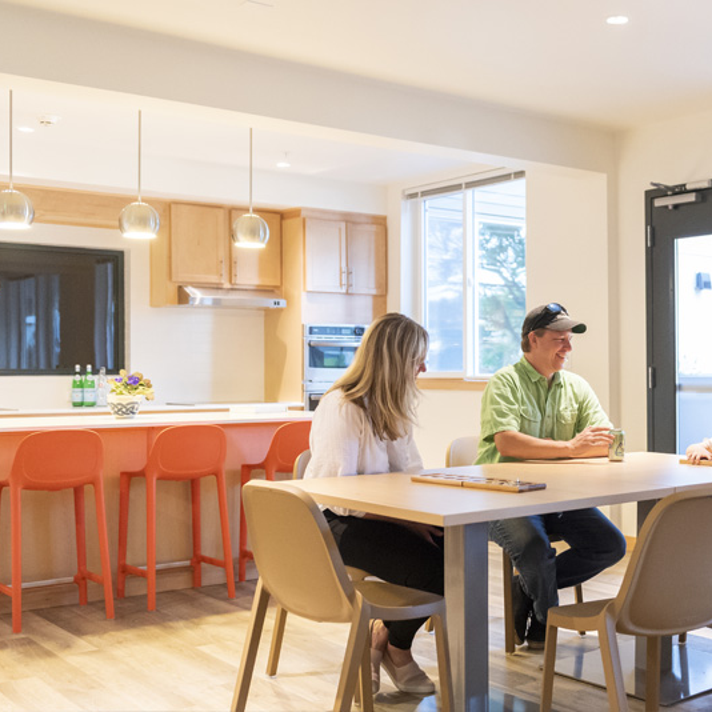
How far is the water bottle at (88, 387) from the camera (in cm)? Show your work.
Edges: (89, 363), (90, 406)
Physical span ≈ 30.5 cm
Apparent span = √((90 − 89)² + (406 − 363)²) = 43 px
Focal length ≈ 990 px
Depth = focal length × physical span ÷ apparent span = 990 × 30.5 ÷ 43 = 702.2 cm
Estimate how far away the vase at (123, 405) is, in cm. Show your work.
Edges: (107, 397), (144, 399)
Physical span ≈ 19.3 cm
Apparent span = √((144 − 107)² + (399 − 397)²) = 37 px
Depth = focal length × physical span ÷ apparent span = 990 × 19.3 ÷ 37 = 516.4 cm
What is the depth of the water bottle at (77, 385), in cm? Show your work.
Edges: (77, 364), (77, 407)
Physical span ≈ 30.3 cm
Apparent span = 407 − 364 = 43 px
Depth = focal length × physical span ÷ apparent span = 990 × 30.3 ÷ 43 = 697.6 cm
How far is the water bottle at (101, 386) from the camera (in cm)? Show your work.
Edges: (102, 366), (102, 406)
Physical span ≈ 28.8 cm
Apparent span = 406 − 366 = 40 px
Depth = focal length × physical span ÷ apparent span = 990 × 28.8 ÷ 40 = 712.8 cm
